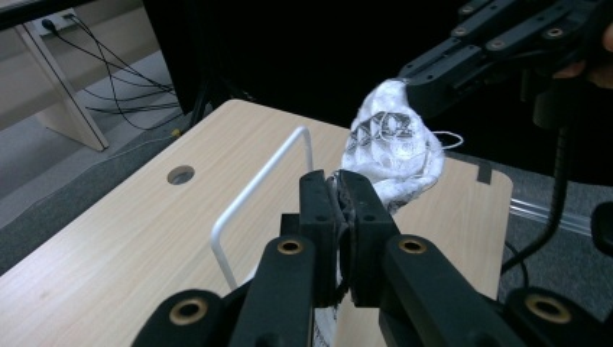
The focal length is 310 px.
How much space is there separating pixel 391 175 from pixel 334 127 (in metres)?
0.50

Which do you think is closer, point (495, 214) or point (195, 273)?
point (195, 273)

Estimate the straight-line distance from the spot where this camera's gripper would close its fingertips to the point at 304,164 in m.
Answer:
0.45

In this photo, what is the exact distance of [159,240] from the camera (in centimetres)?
46.4

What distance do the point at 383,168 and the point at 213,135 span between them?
21.78 inches

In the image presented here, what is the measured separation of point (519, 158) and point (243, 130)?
100.3cm

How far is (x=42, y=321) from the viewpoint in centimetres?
38.7

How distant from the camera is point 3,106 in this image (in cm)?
123.8

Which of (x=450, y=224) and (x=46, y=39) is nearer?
(x=450, y=224)

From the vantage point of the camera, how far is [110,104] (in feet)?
6.39

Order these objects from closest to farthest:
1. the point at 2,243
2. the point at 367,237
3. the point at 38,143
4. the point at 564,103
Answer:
the point at 367,237 < the point at 564,103 < the point at 2,243 < the point at 38,143

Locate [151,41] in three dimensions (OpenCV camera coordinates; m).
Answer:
(-0.819, -0.698, 1.642)

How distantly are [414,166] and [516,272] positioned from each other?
3.838ft

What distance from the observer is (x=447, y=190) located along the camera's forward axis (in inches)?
19.87

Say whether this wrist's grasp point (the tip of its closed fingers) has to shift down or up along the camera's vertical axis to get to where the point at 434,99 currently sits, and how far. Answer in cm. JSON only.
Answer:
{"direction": "up", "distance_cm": 4.6}

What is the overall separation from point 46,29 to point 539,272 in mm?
2043

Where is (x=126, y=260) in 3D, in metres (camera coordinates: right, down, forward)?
(-0.256, 0.124, 0.443)

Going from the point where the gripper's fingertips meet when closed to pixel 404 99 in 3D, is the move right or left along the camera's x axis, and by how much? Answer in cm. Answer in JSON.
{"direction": "right", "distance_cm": 3.9}

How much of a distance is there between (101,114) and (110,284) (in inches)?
72.14

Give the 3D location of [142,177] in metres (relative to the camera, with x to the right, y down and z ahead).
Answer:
(-0.296, 0.006, 0.564)

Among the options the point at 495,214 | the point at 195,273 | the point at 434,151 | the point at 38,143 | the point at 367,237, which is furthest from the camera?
the point at 38,143

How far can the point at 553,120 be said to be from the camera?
0.21 m

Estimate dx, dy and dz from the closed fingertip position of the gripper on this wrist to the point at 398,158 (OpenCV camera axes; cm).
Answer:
(3.3, -1.5, 3.1)

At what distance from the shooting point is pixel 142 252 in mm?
452

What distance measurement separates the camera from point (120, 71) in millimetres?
2071

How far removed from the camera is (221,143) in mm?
622

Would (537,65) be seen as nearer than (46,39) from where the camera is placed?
Yes
